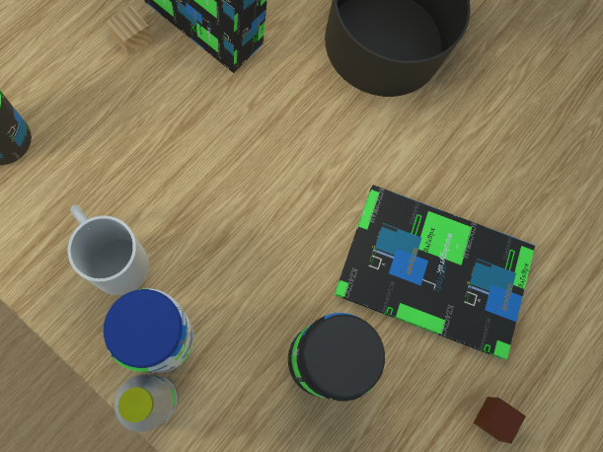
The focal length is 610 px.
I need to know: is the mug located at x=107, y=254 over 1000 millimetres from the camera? No.
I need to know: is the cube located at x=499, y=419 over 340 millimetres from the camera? Yes.
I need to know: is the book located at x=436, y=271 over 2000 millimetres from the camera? No.
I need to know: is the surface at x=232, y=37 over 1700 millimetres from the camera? No.
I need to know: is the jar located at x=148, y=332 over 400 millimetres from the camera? Yes.
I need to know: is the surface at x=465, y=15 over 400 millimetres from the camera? Yes.
